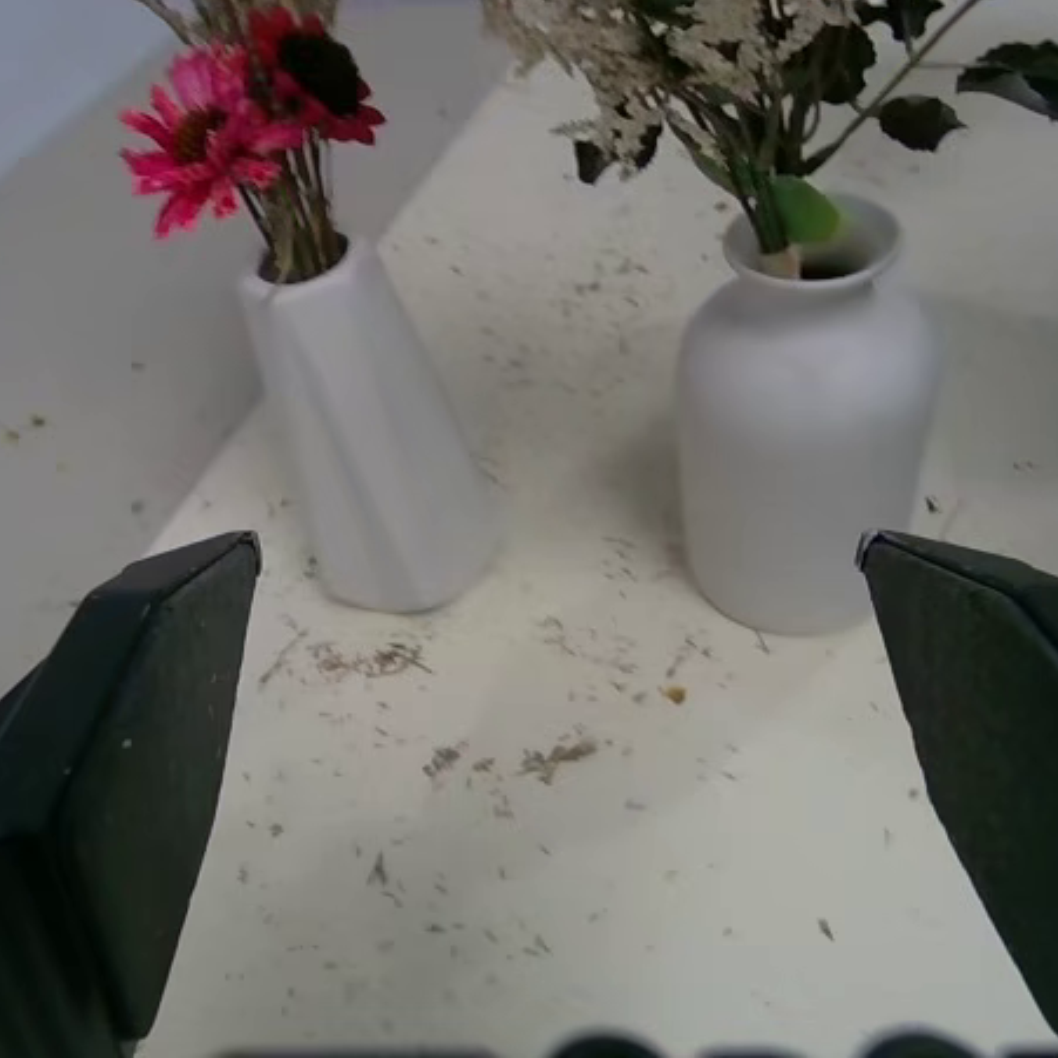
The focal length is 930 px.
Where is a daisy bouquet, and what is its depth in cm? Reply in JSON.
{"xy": [711, 38], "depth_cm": 18.5}
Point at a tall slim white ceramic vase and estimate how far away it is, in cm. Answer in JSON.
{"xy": [392, 493], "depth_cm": 31.5}
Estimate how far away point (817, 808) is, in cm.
27.9
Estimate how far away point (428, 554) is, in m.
0.335
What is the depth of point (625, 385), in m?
0.422
